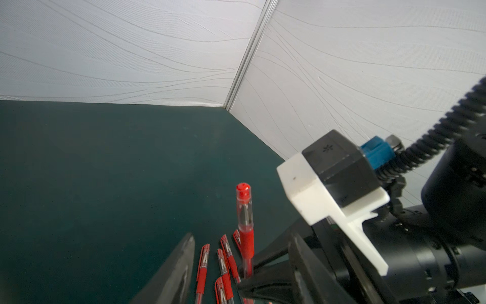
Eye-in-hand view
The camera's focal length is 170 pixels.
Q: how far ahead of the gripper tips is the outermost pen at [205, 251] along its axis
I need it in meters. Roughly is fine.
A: 0.11
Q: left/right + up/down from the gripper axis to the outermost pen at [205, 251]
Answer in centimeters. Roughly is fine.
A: 6 left, 18 down
